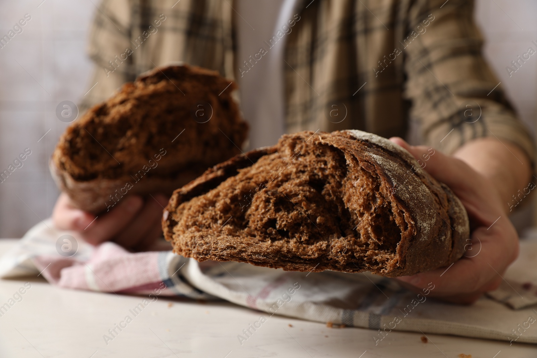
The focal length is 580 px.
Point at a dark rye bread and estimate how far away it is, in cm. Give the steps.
Position in the image: (319, 210)
Edges: (167, 207), (466, 212)
Size in pixels = √((466 - 167)² + (212 - 207)²) = 299 px
True size ≈ 18.5 cm
Distance = focal length × true size / size in pixels = 580 × 18.5 / 299 = 35.9 cm
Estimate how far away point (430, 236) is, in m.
0.337
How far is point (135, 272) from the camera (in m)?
0.442
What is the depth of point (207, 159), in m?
0.528
